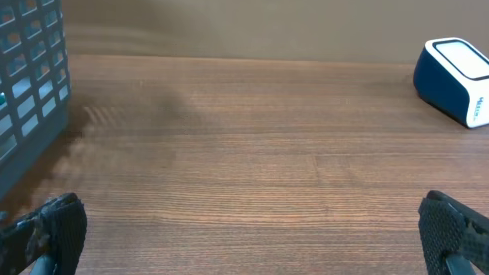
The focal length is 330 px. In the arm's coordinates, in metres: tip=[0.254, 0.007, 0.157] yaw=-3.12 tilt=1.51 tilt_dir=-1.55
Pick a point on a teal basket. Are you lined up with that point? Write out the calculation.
Teal basket: at (1, 74)
Where the gripper would land if it went straight down: below the picture
Error right in the picture ~ -0.206 m
Error up in the picture ~ 0.173 m
Picture right, in the arm's axes = (cos(yaw), sin(yaw)) = (cos(-3.12), sin(-3.12)) = (-1.000, -0.022)
Picture up, in the arm's axes = (-sin(yaw), cos(yaw)) = (0.022, -1.000)
Move = error right * picture right + error up * picture up = -0.206 * (-1.000, -0.022) + 0.173 * (0.022, -1.000) = (0.210, -0.168) m
Target = tip + move = (0.254, 0.007) + (0.210, -0.168) = (0.464, -0.161) m
Distance to move = sqrt(0.210**2 + (-0.168)**2) = 0.269 m
Lined up (within 0.02 m)? 0.269 >= 0.02, so no
